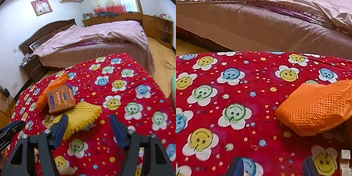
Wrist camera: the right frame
Relative to the camera, the surface at (270, 9) is deeper than the surface at (264, 174) by 0.735 metres.
Along the optical axis, the surface at (191, 16) lies beyond the surface at (323, 102) by 0.979 metres.
The z-distance from the camera to the surface at (206, 152) is 0.157 metres.
